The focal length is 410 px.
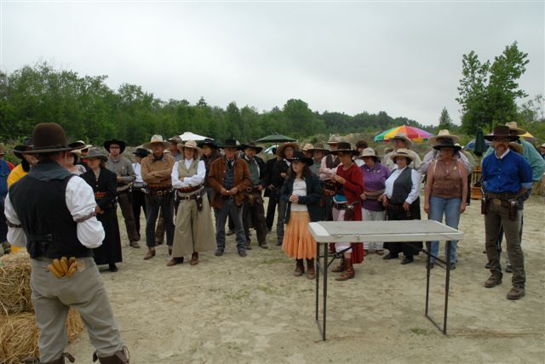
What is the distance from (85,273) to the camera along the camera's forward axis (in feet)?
9.52

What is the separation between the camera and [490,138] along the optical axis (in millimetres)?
5172

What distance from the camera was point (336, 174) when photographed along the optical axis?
5934 mm

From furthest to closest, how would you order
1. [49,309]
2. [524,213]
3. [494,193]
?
[524,213], [494,193], [49,309]

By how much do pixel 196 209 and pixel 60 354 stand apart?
148 inches

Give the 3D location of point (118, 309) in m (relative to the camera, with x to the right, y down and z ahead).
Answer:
(-1.77, 1.47, 4.75)

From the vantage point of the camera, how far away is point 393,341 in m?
3.92

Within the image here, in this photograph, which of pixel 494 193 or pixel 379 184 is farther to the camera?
pixel 379 184

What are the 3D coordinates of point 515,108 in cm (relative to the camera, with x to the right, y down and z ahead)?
(1364, -413, 2322)

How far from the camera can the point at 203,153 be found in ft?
25.9

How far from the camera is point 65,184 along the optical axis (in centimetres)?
275

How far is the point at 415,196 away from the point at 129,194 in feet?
16.9

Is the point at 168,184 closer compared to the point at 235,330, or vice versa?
the point at 235,330

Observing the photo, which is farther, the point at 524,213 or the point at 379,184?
the point at 524,213

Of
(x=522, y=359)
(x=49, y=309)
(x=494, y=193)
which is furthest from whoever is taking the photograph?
(x=494, y=193)

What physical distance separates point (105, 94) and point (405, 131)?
1943 inches

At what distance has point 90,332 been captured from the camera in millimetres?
2973

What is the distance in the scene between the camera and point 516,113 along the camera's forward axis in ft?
74.9

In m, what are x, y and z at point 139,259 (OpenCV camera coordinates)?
(-2.23, 1.30, 6.93)

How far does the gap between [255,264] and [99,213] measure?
2.46 meters

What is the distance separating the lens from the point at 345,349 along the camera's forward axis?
3.76m

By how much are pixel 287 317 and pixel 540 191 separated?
532 inches

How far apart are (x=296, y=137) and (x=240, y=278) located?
45.7 metres
